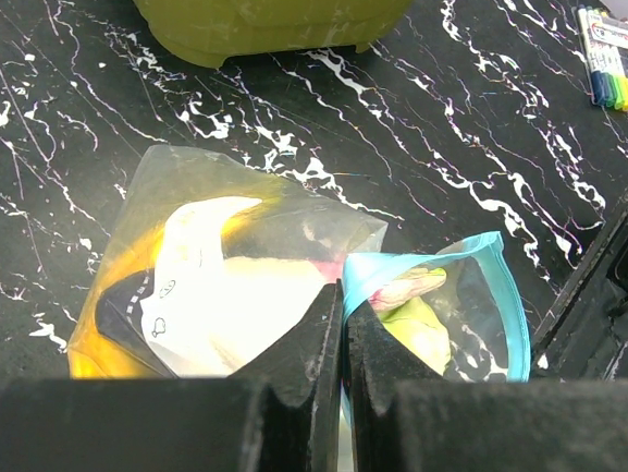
The camera sees the spot at pixel (x=327, y=146) at a depth of 41cm.
The camera sees the spot at pixel (x=349, y=169) at a depth of 41cm.
The camera sees the spot at pixel (x=551, y=62) at a depth of 53cm.
The camera sees the spot at pixel (x=122, y=32) at a depth of 40cm.
